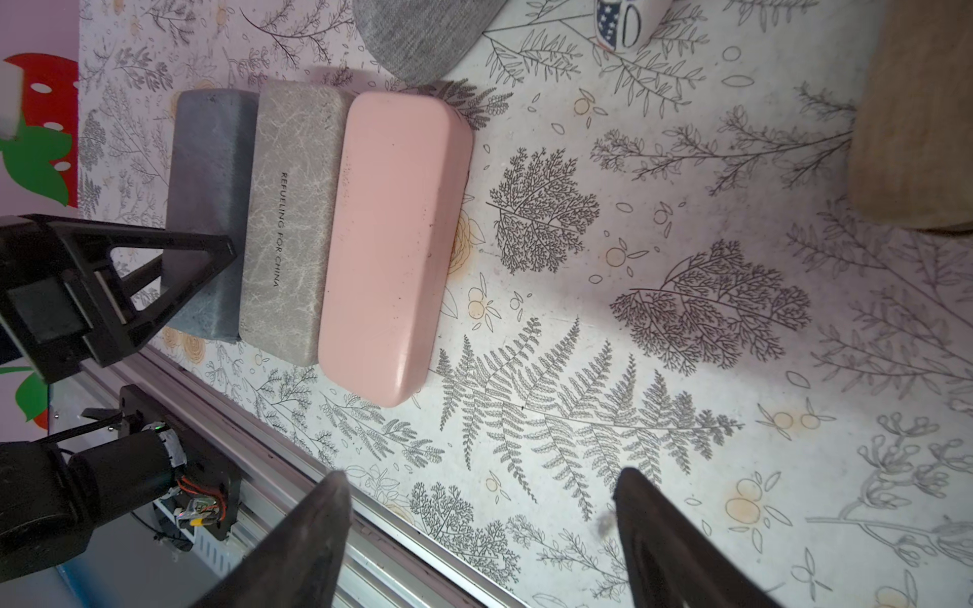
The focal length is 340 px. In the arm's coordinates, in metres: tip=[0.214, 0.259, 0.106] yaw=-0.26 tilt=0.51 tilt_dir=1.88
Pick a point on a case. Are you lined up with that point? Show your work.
Case: at (206, 174)
Going straight down, the gripper lands at: (534, 391)
Offset right in the image ≈ -0.228 m
Offset up in the image ≈ 0.127 m
Image right, in the arm's axes = (cos(yaw), sin(yaw)) = (cos(-0.26), sin(-0.26)) = (0.966, -0.257)
Image up, in the arm's axes = (-sin(yaw), cos(yaw)) = (0.257, 0.966)
Move = offset right · image right + offset up · image up = -0.228 · (0.966, -0.257) + 0.127 · (0.257, 0.966) = (-0.188, 0.181) m
Goal = tip + move = (0.214, 0.259) + (-0.188, 0.181) = (0.026, 0.440) m
Distance to move = √((-0.188)² + 0.181²) = 0.261 m
Lined up (within 0.02 m)? 0.261 ≥ 0.02, so no
